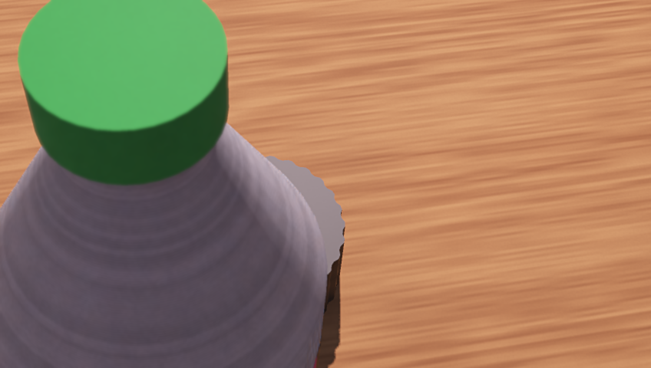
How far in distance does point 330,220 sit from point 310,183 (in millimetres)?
16

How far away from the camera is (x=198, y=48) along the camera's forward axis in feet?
0.516

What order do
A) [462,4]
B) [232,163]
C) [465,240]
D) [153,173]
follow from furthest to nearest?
[462,4] → [465,240] → [232,163] → [153,173]

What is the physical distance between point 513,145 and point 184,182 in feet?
0.842

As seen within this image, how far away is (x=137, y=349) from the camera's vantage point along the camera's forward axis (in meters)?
0.178

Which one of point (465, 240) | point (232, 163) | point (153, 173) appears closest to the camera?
point (153, 173)

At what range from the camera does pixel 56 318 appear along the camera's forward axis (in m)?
0.179

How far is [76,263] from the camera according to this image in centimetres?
17.2

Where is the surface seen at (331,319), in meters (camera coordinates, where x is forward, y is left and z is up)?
(0.358, -0.002, -0.045)

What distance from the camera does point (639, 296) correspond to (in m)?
0.370

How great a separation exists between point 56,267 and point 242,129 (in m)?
0.230

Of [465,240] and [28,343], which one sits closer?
[28,343]

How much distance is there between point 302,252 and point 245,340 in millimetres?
21

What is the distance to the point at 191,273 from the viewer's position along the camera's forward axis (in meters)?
0.174

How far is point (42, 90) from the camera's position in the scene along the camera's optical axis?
0.151 m

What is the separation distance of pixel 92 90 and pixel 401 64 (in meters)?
0.284

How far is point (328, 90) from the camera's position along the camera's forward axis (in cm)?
41.6

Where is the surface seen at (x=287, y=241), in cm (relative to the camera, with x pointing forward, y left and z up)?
(19.2, 0.7, -1.0)

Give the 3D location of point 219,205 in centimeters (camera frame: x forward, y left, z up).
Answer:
(17.4, 1.7, -0.3)

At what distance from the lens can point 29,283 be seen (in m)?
0.180

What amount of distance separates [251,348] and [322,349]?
0.547 feet

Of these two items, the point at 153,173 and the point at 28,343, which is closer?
the point at 153,173
